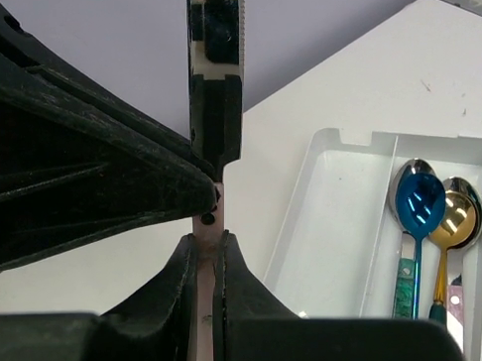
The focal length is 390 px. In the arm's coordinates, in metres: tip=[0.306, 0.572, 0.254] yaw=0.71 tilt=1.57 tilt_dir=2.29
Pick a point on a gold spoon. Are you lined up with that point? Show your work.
Gold spoon: at (457, 225)
Where the gripper would land, going straight down: (211, 244)
Offset right in the image ≈ 0.153 m
Offset up in the image ≈ 0.104 m
Image right, in the arm's axes = (cos(yaw), sin(yaw)) = (cos(0.71), sin(0.71)) = (0.758, 0.652)
Image up, in the arm's axes = (-sin(yaw), cos(yaw)) = (-0.652, 0.758)
Move = offset right × image right + offset up × image up = 0.153 × (0.758, 0.652) + 0.104 × (-0.652, 0.758) = (0.048, 0.179) m
New position = tip + move = (0.306, 0.572) + (0.048, 0.179) = (0.354, 0.751) m
Distance to move = √(0.048² + 0.179²) = 0.185 m
Lined up (within 0.02 m)? 0.185 ≥ 0.02, so no
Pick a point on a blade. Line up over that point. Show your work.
Blade: at (215, 3)
Where the gripper would land, going straight down: (211, 244)
Offset right in the image ≈ 0.022 m
Offset up in the image ≈ 0.038 m
Image right, in the arm's axes = (cos(yaw), sin(yaw)) = (cos(0.71), sin(0.71)) = (0.758, 0.652)
Image up, in the arm's axes = (-sin(yaw), cos(yaw)) = (-0.652, 0.758)
Move = offset right × image right + offset up × image up = 0.022 × (0.758, 0.652) + 0.038 × (-0.652, 0.758) = (-0.008, 0.043) m
New position = tip + move = (0.306, 0.572) + (-0.008, 0.043) = (0.298, 0.615) m
Distance to move = √((-0.008)² + 0.043²) = 0.044 m
Lined up before moving (within 0.02 m)? 0.044 ≥ 0.02, so no
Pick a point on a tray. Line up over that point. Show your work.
Tray: at (332, 268)
Where the gripper would land, going straight down: (211, 244)
Offset right in the image ≈ 0.048 m
Offset up in the image ≈ 0.093 m (measured parallel to the ground, though from here the point appears below the landing spot)
Image right, in the arm's axes = (cos(yaw), sin(yaw)) = (cos(0.71), sin(0.71)) = (0.758, 0.652)
Image up, in the arm's axes = (-sin(yaw), cos(yaw)) = (-0.652, 0.758)
Move = offset right × image right + offset up × image up = 0.048 × (0.758, 0.652) + 0.093 × (-0.652, 0.758) = (-0.024, 0.102) m
New position = tip + move = (0.306, 0.572) + (-0.024, 0.102) = (0.282, 0.674) m
Distance to move = √((-0.024)² + 0.102²) = 0.105 m
Lined up before moving (within 0.02 m)? 0.105 ≥ 0.02, so no
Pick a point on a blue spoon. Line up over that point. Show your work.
Blue spoon: at (420, 198)
Where the gripper would land, going straight down: (211, 244)
Offset right in the image ≈ 0.129 m
Offset up in the image ≈ 0.127 m
Image right, in the arm's axes = (cos(yaw), sin(yaw)) = (cos(0.71), sin(0.71)) = (0.758, 0.652)
Image up, in the arm's axes = (-sin(yaw), cos(yaw)) = (-0.652, 0.758)
Move = offset right × image right + offset up × image up = 0.129 × (0.758, 0.652) + 0.127 × (-0.652, 0.758) = (0.015, 0.180) m
New position = tip + move = (0.306, 0.572) + (0.015, 0.180) = (0.321, 0.752) m
Distance to move = √(0.015² + 0.180²) = 0.181 m
Lined up before moving (within 0.02 m)? 0.181 ≥ 0.02, so no
